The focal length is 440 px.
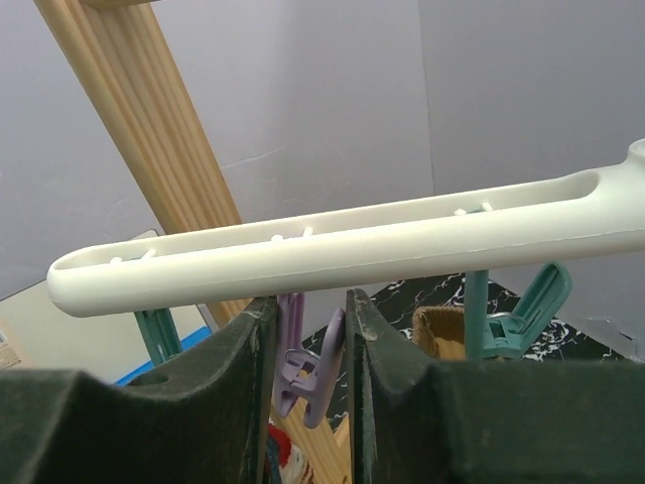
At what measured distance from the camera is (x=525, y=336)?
0.141 meters

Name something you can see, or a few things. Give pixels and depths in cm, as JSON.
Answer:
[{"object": "purple clip", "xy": [309, 364], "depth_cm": 14.8}]

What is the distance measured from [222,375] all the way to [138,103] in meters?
0.195

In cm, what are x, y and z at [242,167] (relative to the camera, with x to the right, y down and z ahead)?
(-11.0, -10.2, 60.4)

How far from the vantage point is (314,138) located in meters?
0.640

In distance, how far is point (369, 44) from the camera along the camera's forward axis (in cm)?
61.8

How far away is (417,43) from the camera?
2.162 ft

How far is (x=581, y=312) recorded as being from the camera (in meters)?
0.635

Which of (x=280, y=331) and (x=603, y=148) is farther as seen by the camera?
(x=603, y=148)

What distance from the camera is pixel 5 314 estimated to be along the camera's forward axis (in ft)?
1.653

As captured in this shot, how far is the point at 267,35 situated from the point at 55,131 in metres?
0.268

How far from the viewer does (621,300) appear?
0.570 meters

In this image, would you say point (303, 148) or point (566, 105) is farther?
point (303, 148)

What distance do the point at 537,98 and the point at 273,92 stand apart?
0.340 m

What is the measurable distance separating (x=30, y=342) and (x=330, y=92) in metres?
0.495

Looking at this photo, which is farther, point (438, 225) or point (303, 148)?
point (303, 148)

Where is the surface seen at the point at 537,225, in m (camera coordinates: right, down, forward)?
(0.054, -0.004, 0.107)

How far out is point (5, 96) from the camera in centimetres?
44.7
